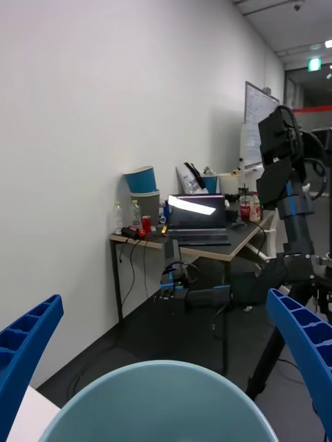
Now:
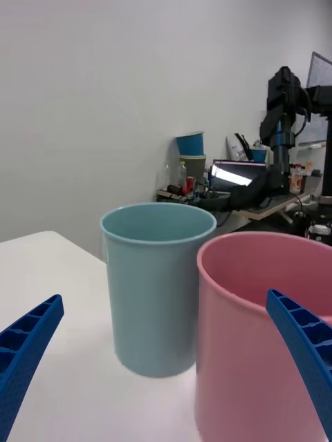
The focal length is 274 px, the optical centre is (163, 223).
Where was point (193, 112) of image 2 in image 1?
[139, 145]
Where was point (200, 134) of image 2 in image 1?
[151, 169]
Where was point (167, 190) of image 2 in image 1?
[121, 234]
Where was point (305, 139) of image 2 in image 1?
[250, 161]
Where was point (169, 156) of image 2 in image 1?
[119, 195]
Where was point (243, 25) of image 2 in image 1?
[179, 56]
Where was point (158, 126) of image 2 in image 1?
[104, 165]
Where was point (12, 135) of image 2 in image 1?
out of view
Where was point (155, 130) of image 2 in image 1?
[100, 169]
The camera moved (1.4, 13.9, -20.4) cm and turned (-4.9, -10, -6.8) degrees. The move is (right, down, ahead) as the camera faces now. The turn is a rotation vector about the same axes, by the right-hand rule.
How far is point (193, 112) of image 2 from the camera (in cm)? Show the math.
Same point in image 1: (139, 145)
Lens distortion: small
Corrected for the turn = (139, 145) rotated by (4.9, 10, 6.8) degrees = (198, 119)
Parallax in y = 119 - 112 = 7 px, too small to triangulate
Depth by eye ≈ 204.1 cm
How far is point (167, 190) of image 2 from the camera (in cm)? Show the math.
Same point in image 1: (121, 234)
Lens distortion: small
Corrected for the turn = (121, 234) rotated by (4.9, 10, 6.8) degrees = (169, 208)
Parallax in y = 208 - 190 = 18 px
Pixels from centre = 208 - 223 = -15 px
Depth = (focal length × move down - pixels from centre × move ahead) / parallax = (274 × 13.9 - (-15) × (-20.4)) / 18 = (3808.6 - 306) / 18 = 3502.6 / 18 = 194.6 cm
